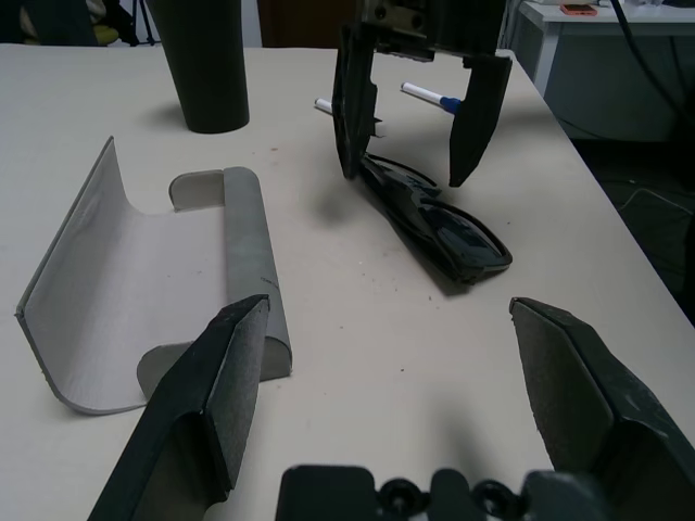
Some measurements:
[request] Say which is nearer to the lens: the spot at [556, 289] or the spot at [677, 397].
[reply] the spot at [677, 397]
[request] Work out which of the spot at [634, 85] and the spot at [265, 68] is closer to the camera.
[reply] the spot at [265, 68]
[request] distance the spot at [556, 289] and the spot at [20, 392]
[reply] approx. 23.9 centimetres
[request] Check which of the spot at [215, 105] and the spot at [640, 308] is farther from the camera.
[reply] the spot at [215, 105]
[request] Estimate the camera's range to the spot at [20, 392].
[reply] approx. 16.8 centimetres
